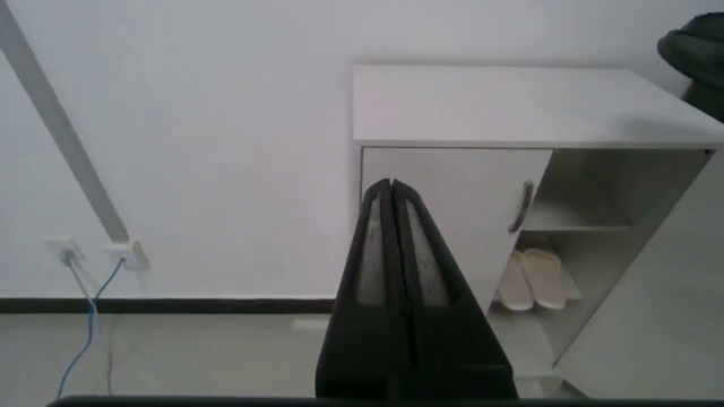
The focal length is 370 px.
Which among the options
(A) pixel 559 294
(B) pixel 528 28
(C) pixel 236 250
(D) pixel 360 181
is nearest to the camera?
(D) pixel 360 181

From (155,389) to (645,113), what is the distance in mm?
1115

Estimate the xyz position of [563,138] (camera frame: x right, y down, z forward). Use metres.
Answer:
(0.236, -0.082, 0.433)

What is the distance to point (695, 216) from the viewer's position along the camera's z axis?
0.51 meters

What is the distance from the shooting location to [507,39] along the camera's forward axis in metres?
0.61

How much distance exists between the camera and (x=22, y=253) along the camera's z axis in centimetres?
90.7

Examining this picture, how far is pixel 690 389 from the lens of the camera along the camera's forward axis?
622 mm

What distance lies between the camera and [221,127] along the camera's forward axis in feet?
2.28

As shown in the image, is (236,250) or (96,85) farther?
(236,250)

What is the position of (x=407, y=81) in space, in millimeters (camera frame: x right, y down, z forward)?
(70, -191, 559)

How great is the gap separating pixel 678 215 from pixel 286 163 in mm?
645

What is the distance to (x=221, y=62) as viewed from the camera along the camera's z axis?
0.62 m

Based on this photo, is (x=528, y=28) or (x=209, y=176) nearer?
(x=528, y=28)

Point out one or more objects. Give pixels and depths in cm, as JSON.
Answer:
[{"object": "cabinet", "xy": [510, 107], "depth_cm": 49.3}]

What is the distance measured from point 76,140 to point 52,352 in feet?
2.11

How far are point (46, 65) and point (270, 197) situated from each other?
1.424ft

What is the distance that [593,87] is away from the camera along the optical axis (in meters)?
0.57

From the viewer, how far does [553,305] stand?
708mm
